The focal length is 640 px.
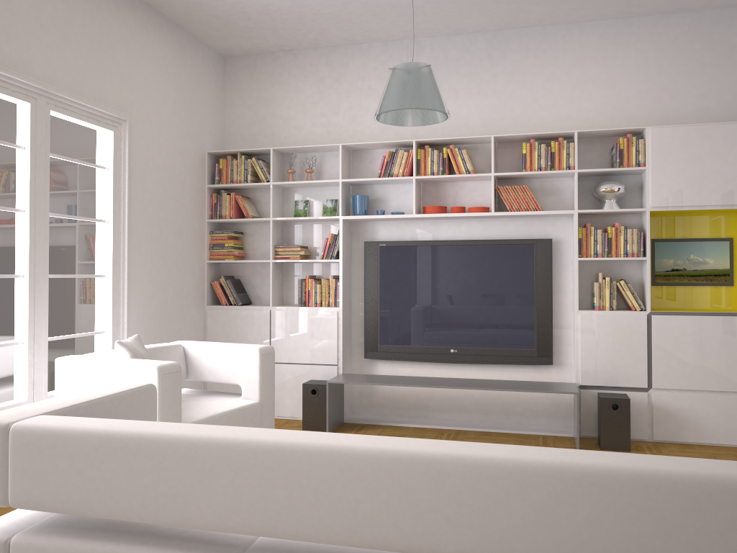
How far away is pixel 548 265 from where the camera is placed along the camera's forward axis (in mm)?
5417

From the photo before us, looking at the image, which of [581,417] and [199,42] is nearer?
[581,417]

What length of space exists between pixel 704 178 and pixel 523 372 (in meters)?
2.12

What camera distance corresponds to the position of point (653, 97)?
538 cm

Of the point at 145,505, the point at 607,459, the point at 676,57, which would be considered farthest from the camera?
the point at 676,57

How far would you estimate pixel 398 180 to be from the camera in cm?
563

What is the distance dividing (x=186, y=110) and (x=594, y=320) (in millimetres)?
3943

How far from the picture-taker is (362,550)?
1.80m

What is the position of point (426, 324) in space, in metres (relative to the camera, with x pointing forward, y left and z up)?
(5.68, -0.52, -0.55)

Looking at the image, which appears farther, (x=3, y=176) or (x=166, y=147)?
(x=166, y=147)

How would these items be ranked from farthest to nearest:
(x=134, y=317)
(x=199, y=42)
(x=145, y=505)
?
(x=199, y=42)
(x=134, y=317)
(x=145, y=505)

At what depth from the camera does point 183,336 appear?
18.6ft

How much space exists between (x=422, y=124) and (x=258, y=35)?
2.55 metres

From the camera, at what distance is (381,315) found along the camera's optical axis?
5.79 metres

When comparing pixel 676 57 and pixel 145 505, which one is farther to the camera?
pixel 676 57

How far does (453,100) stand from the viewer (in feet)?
19.1

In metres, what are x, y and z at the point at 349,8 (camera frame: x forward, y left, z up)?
(5.25, 0.16, 2.10)

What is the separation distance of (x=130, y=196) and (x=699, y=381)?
461 cm

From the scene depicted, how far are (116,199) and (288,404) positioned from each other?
2332 millimetres

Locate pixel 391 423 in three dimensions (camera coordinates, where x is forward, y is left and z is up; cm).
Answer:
(555, -20, -139)

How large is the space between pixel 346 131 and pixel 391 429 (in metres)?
2.78

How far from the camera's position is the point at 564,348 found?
5.45m

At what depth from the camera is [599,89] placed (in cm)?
550
